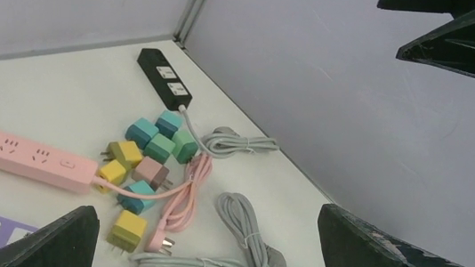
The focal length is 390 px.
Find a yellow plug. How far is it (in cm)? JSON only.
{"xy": [129, 228], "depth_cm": 52.2}
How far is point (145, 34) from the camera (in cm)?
91.3
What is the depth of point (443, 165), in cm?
73.1
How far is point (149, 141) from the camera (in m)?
0.65
